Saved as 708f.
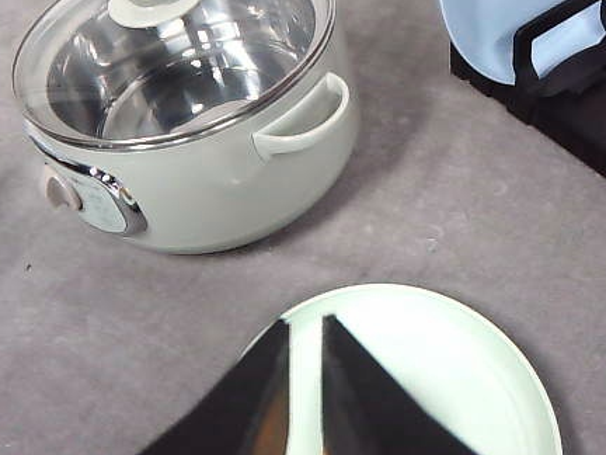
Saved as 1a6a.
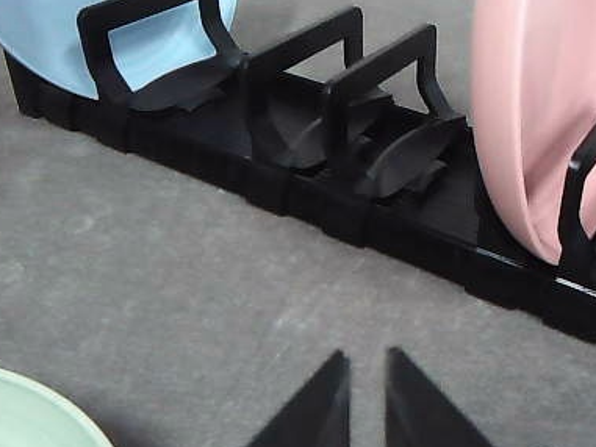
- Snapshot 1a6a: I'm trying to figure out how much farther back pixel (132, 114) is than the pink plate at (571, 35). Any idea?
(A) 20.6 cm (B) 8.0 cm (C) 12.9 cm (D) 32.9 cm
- B
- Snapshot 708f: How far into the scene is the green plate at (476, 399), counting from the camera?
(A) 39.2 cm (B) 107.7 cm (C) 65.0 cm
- A
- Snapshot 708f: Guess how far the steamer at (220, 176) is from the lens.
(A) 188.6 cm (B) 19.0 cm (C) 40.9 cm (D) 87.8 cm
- C
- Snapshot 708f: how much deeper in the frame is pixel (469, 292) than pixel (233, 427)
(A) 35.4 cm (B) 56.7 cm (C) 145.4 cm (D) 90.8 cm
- A
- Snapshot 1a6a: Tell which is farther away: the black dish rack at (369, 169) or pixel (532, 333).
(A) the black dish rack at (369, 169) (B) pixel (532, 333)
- A
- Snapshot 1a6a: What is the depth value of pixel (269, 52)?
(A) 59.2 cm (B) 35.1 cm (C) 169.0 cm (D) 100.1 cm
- B
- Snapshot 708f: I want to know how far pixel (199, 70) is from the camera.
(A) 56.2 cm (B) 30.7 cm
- A
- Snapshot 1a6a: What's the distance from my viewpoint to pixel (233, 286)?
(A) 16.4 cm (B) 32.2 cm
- B
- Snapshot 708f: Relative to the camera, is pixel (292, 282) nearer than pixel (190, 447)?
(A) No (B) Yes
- A
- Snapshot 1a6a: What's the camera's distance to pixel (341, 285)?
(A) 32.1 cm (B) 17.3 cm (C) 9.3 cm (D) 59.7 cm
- A
